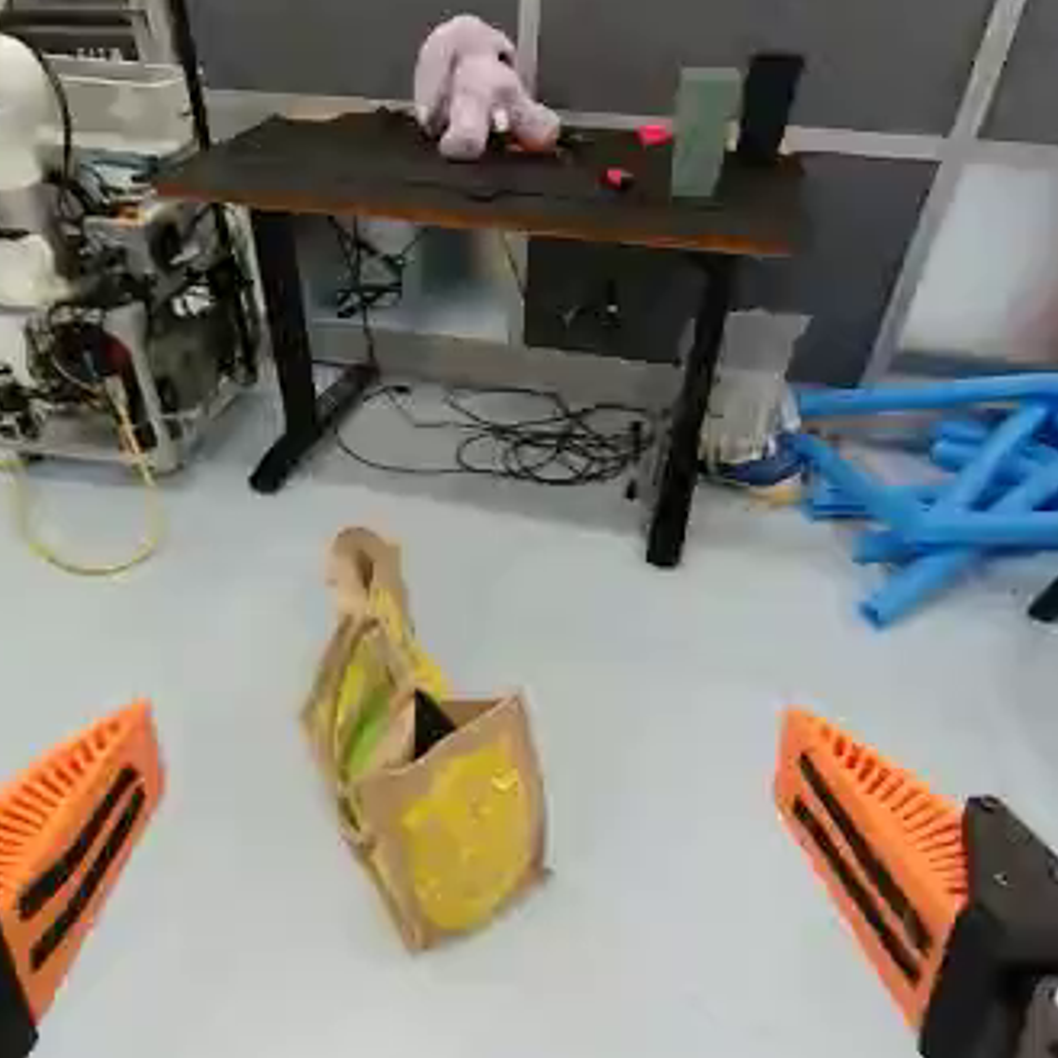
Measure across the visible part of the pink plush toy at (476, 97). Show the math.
Actual span ≈ 21.6 cm
Edge pixels: (421, 131), (520, 71)
Apparent span = sqrt((520 - 421)^2 + (131 - 71)^2) = 116 px
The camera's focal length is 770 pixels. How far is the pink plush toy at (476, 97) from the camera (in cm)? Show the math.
Depth = focal length * actual span / apparent span = 770 * 21.6 / 116 = 143.4 cm
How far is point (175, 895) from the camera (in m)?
1.032
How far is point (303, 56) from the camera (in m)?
1.706
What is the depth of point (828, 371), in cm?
180.5
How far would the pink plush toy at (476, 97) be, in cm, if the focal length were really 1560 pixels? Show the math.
Depth = focal length * actual span / apparent span = 1560 * 21.6 / 116 = 290.5 cm
